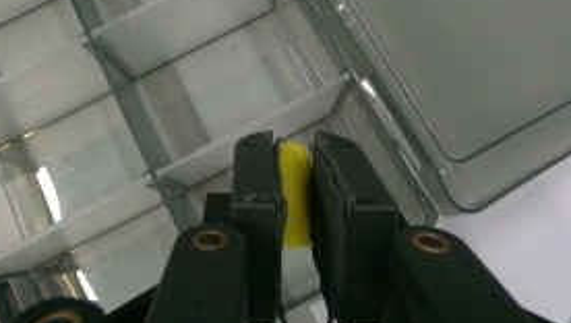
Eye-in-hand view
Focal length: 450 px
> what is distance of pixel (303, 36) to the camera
about 174 millimeters
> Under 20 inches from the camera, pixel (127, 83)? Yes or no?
yes
